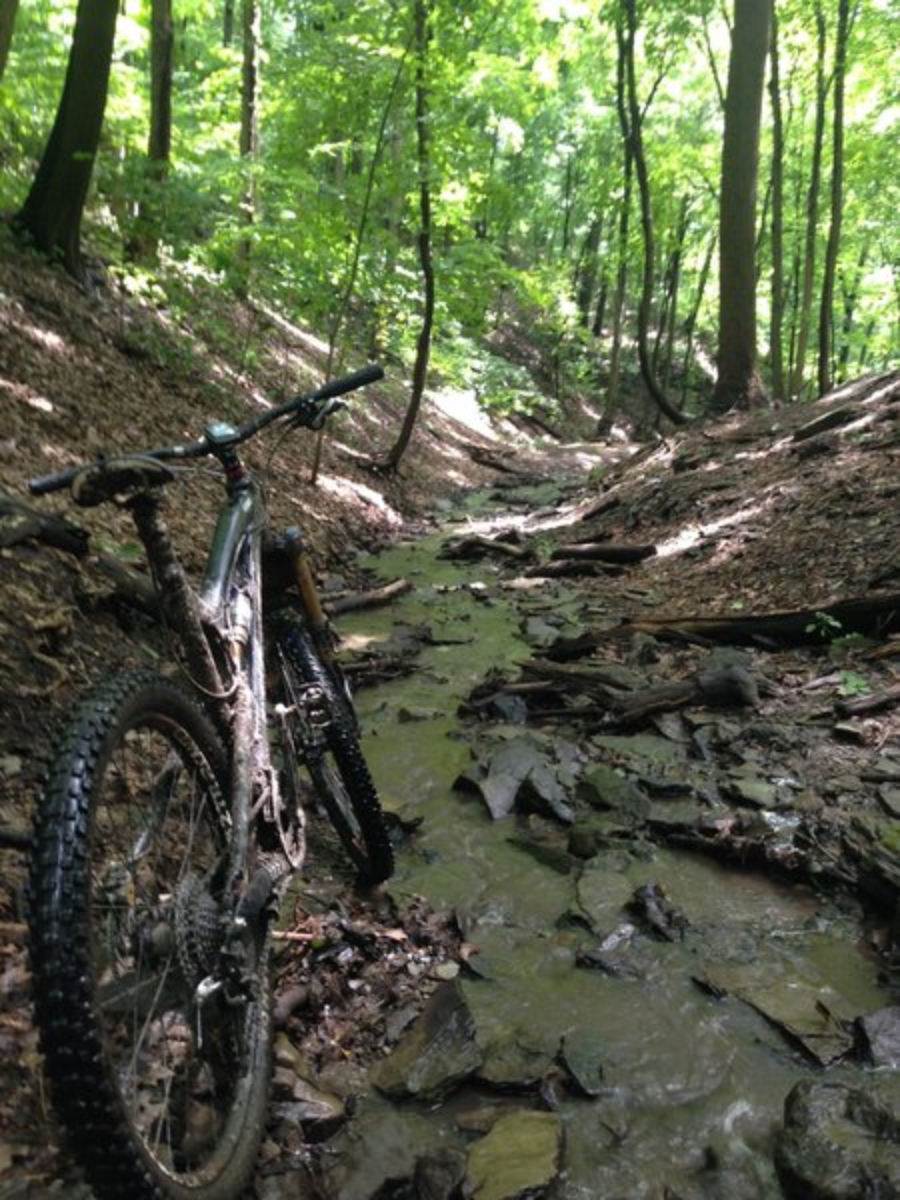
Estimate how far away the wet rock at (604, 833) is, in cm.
383.0
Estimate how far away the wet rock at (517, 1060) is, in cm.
257.4
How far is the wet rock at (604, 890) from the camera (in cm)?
344.2
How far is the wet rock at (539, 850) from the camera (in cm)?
381.5
